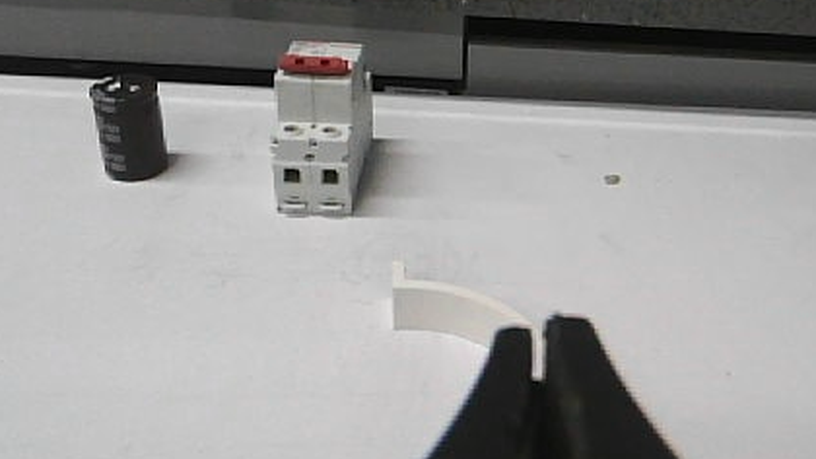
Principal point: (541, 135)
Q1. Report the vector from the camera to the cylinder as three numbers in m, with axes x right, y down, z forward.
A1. [-0.199, -0.017, 0.463]

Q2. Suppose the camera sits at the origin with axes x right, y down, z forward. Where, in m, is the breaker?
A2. [-0.102, 0.002, 0.446]

